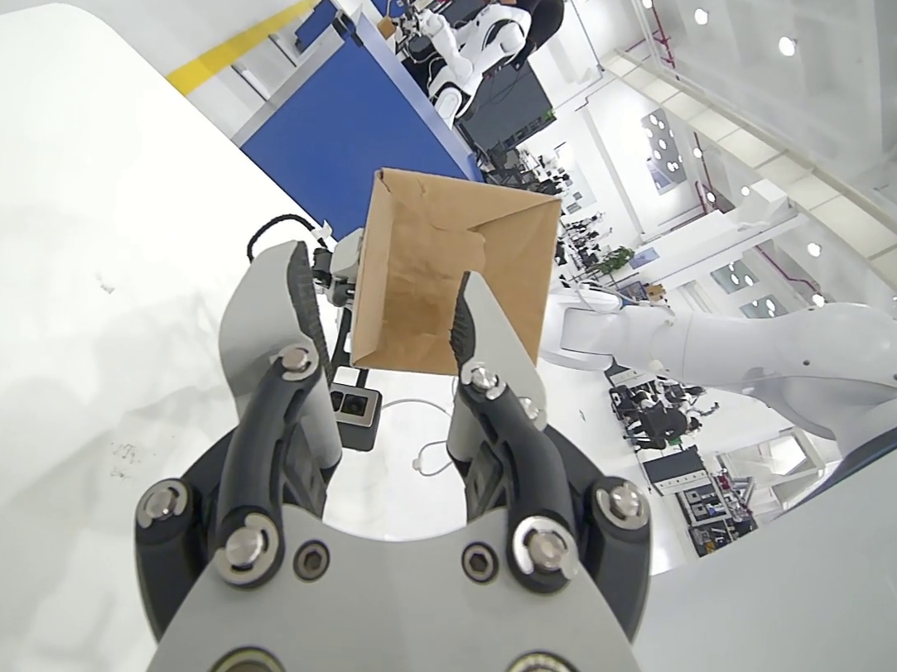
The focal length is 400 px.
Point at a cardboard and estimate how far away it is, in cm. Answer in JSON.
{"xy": [431, 228], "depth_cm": 16.5}
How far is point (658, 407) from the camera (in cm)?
522.9
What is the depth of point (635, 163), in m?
5.71
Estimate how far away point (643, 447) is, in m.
5.36
